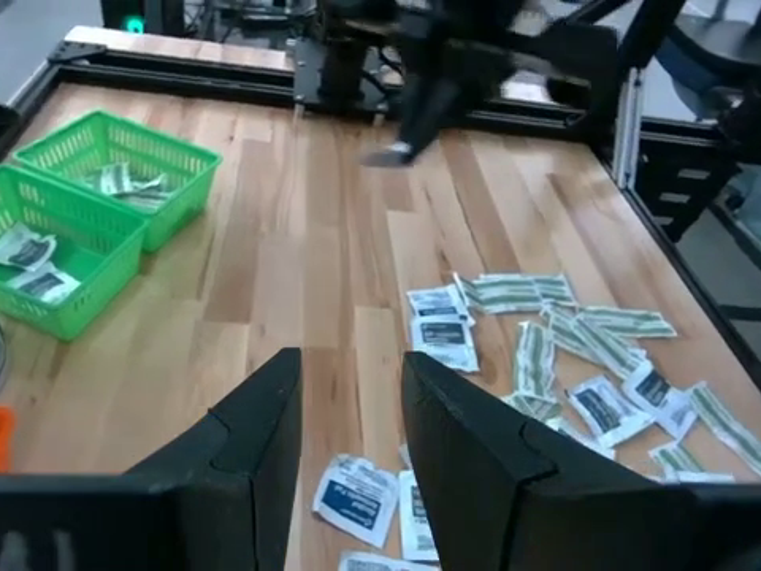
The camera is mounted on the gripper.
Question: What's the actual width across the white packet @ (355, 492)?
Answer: Looks like 5.0 centimetres.

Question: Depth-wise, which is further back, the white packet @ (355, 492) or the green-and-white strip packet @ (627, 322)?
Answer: The green-and-white strip packet is more distant.

